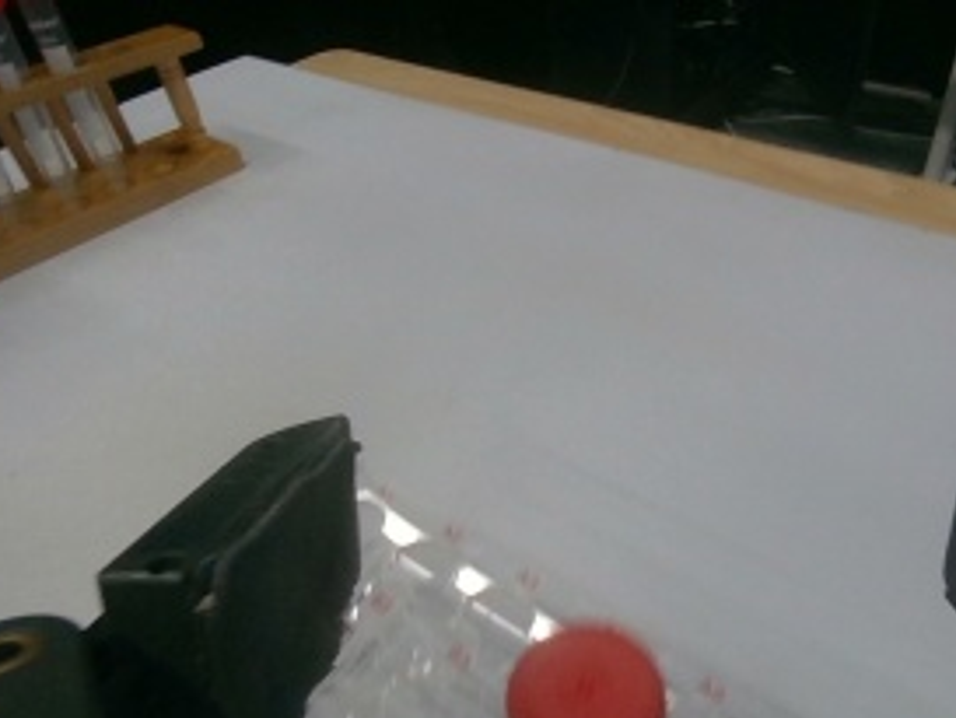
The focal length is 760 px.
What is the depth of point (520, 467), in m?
0.300
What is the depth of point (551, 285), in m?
0.390
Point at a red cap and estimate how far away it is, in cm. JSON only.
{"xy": [586, 691], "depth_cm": 9.6}
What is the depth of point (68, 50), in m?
0.417
